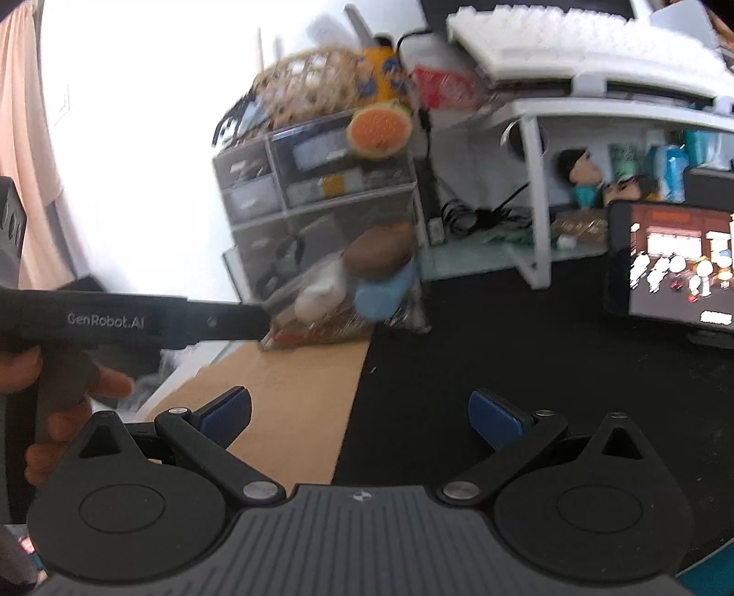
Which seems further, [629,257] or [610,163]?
[610,163]

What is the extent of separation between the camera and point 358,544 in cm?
4.2

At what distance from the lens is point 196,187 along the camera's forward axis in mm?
520

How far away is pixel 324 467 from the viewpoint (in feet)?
0.480

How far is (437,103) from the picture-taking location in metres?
0.300

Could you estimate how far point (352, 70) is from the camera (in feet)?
0.966

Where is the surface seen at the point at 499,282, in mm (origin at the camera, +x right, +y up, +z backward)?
(120, 24, -283)

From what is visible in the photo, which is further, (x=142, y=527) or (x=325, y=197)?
(x=325, y=197)

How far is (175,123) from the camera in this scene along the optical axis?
18.51 inches

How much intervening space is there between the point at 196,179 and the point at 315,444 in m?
0.530

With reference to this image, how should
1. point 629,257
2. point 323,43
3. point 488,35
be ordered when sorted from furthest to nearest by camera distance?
point 323,43
point 488,35
point 629,257

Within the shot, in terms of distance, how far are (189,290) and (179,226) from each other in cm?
13.1

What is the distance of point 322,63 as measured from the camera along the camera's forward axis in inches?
10.50

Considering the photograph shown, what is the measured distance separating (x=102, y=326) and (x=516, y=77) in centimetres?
28.0

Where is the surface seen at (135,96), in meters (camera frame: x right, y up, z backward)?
(-0.442, 0.413, -0.449)

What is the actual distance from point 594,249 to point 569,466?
0.333 meters

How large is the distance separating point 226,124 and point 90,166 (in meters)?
0.478

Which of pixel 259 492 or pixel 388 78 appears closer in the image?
pixel 259 492

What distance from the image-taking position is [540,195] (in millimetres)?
217

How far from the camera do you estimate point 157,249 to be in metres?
0.586

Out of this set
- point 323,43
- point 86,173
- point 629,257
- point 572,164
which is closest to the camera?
point 629,257

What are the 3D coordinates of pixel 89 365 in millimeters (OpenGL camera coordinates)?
(-144, -29, -134)

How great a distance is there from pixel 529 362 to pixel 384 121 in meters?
0.240
